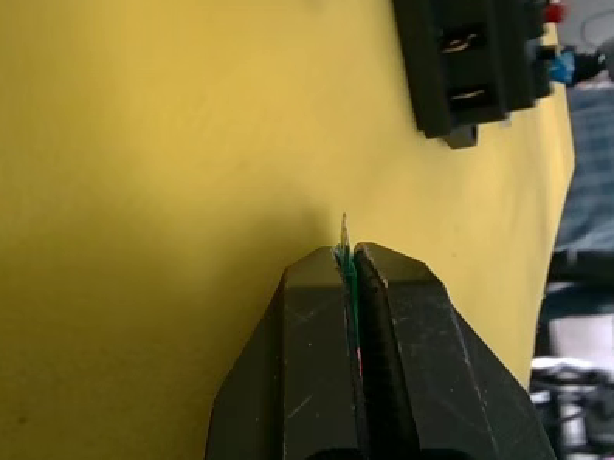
What's the distance to point [504, 5] from the camera position, in centimetres? Answer: Roughly 16.3 cm.
Say the depth of point [140, 394]. In centimetres, please. Answer: 7.6 cm.
Work out how much farther point [385, 27] lies from the camera than point [296, 276] does. In centimetres, please. Answer: My estimate is 8.9 cm.
